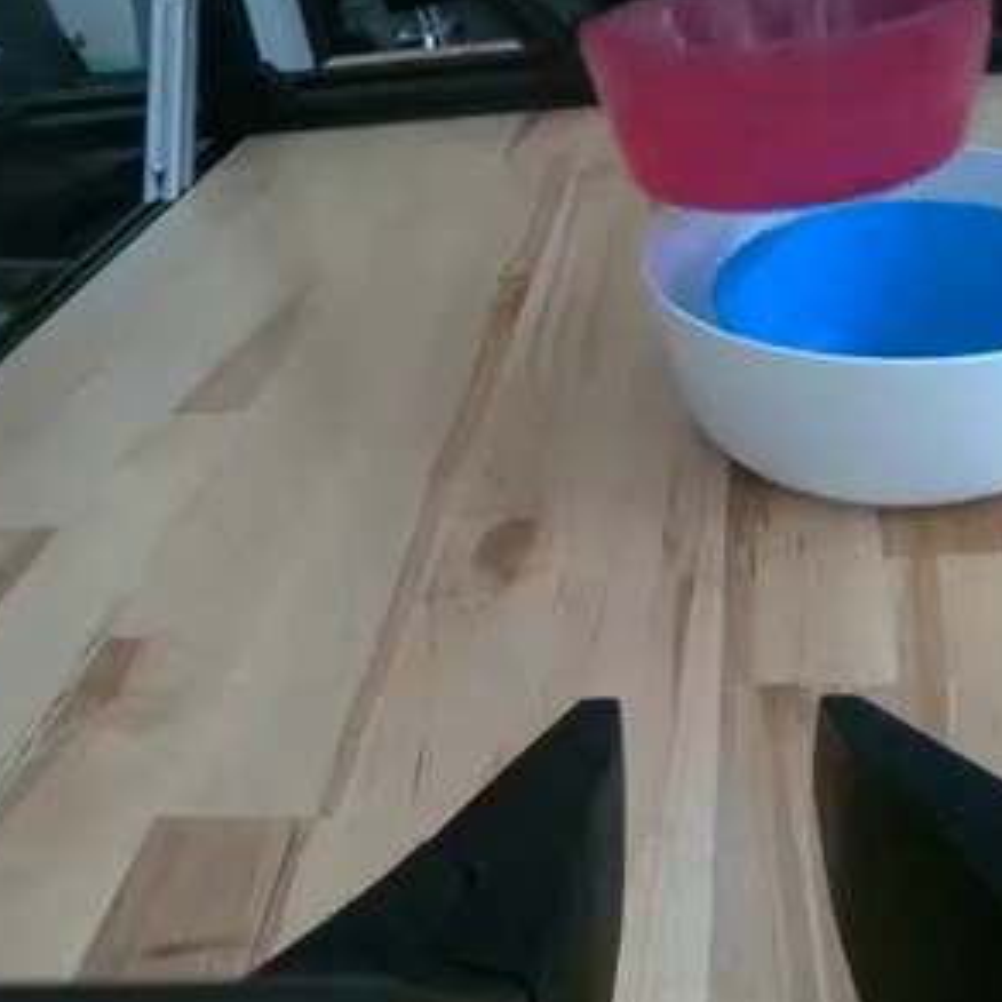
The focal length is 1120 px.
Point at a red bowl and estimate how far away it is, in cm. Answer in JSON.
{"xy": [787, 80], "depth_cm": 28.1}
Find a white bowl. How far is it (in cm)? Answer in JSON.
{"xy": [893, 430], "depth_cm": 29.7}
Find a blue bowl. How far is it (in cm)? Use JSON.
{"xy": [900, 276], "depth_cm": 38.7}
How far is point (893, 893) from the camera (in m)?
0.083
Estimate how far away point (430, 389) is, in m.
0.420
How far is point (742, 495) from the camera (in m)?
0.344
